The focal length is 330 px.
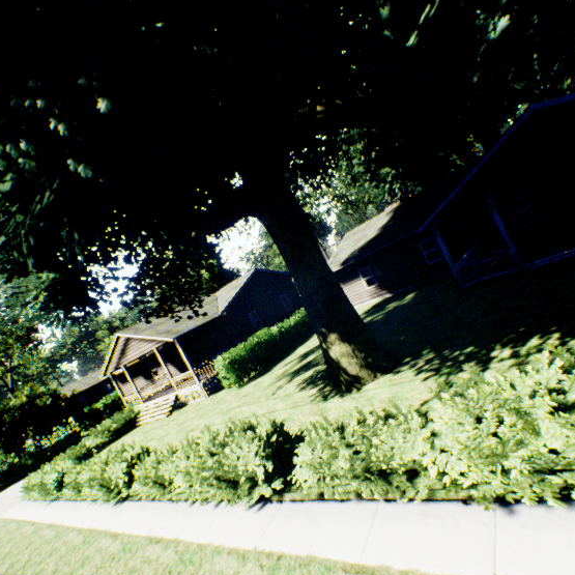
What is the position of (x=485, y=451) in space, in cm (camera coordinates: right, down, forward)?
(284, 236, 466)

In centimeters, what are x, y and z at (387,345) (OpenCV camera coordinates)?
(416, 245, 1366)

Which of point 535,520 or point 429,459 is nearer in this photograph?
point 535,520

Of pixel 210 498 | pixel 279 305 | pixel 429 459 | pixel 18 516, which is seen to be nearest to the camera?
pixel 429 459

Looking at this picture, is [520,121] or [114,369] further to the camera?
[114,369]

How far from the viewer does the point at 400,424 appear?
588 centimetres

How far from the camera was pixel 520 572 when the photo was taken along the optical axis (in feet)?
11.6

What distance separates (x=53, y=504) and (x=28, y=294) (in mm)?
12171

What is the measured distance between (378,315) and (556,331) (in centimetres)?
1176

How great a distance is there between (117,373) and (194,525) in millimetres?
29514

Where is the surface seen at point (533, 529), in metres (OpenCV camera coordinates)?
(2.98, 2.95, 3.89)

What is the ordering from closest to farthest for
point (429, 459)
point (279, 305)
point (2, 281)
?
1. point (429, 459)
2. point (2, 281)
3. point (279, 305)

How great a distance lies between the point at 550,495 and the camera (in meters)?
3.95

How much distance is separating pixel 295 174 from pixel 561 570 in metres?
8.46

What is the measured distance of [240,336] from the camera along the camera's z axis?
25.4 m

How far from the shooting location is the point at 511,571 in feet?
11.7

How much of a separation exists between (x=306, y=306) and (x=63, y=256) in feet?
30.5

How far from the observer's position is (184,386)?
23.7 m

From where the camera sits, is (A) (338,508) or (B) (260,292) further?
(B) (260,292)

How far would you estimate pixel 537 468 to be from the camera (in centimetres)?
409

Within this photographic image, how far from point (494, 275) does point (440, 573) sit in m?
14.3

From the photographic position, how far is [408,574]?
4059mm

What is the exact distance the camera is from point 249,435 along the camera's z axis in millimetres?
8124
